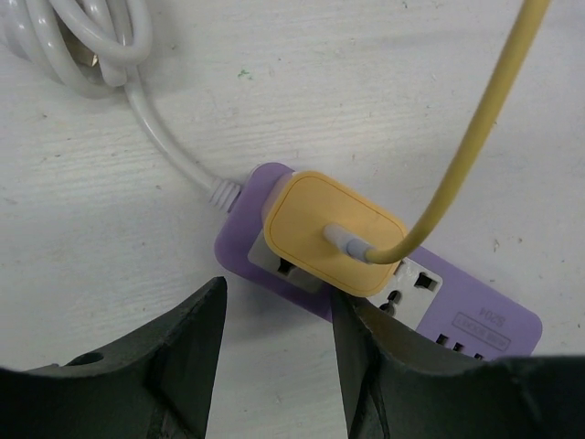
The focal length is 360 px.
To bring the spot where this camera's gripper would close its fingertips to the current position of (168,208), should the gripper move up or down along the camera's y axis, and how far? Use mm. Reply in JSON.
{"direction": "up", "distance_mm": 31}

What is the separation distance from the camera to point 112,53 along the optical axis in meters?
0.147

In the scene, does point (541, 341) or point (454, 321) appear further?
point (541, 341)

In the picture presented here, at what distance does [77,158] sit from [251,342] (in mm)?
119

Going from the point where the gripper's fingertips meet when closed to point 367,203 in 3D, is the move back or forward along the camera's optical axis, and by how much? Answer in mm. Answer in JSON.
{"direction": "back", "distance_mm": 43}

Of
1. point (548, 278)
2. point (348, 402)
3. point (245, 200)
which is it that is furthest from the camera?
point (548, 278)

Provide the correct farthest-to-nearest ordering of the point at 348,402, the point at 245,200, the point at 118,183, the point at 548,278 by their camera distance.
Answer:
the point at 548,278 → the point at 118,183 → the point at 245,200 → the point at 348,402

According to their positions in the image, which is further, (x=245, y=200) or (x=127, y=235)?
(x=127, y=235)

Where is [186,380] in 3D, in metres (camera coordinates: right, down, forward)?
(-0.028, 0.039, 0.088)

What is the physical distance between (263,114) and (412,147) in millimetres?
76

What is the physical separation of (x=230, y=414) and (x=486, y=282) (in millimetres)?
154

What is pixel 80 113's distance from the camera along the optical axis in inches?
6.16

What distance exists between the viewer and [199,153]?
0.166m

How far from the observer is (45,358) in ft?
0.547

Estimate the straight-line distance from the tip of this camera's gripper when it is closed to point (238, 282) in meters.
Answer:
0.035

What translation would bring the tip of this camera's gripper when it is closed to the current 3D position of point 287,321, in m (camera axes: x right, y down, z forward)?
(0.003, 0.026, 0.033)

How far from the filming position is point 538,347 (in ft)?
0.671

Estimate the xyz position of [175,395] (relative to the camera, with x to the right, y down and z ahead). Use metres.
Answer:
(-0.028, 0.039, 0.080)

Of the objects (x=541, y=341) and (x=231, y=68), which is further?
(x=541, y=341)

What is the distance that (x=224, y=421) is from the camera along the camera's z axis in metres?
0.183

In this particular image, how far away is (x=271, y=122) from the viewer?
0.553 ft

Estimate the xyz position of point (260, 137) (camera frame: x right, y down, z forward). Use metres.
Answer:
(-0.018, -0.040, 0.169)

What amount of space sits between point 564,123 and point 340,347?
0.177 m

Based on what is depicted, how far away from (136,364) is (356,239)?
0.058 m

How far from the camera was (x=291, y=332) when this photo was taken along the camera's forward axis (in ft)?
0.598

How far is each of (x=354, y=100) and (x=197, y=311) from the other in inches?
4.87

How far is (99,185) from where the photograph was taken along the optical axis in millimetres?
161
